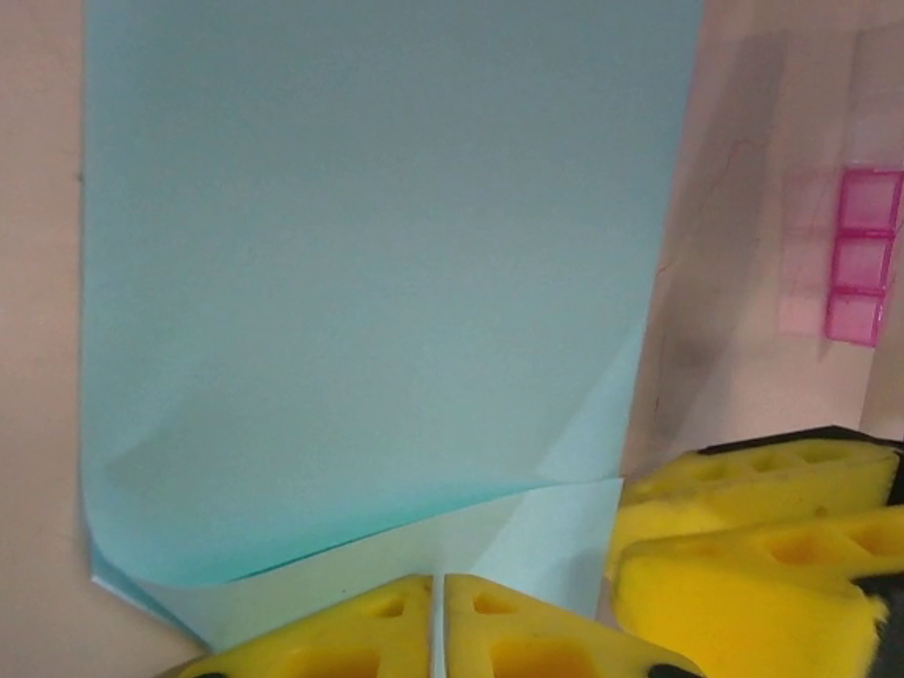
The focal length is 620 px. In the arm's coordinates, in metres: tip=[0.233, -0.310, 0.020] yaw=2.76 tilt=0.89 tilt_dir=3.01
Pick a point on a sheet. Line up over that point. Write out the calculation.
Sheet: at (380, 283)
Spot straight below the gripper: (412, 593)
Gap right in the image ≈ -0.005 m
Gap up in the image ≈ 0.048 m
Image right, in the arm's axes = (cos(yaw), sin(yaw)) = (cos(2.76), sin(2.76)) = (-0.928, 0.372)
Image up, in the arm's axes = (-sin(yaw), cos(yaw)) = (-0.372, -0.928)
Move = gap right × image right + gap up × image up = -0.005 × (-0.928, 0.372) + 0.048 × (-0.372, -0.928) = (-0.013, -0.046) m
Target = tip + move = (0.233, -0.310) + (-0.013, -0.046) = (0.220, -0.356) m
Distance to move = √((-0.013)² + (-0.046)²) = 0.048 m
Lined up before moving (within 0.02 m)? 0.048 ≥ 0.02, so no
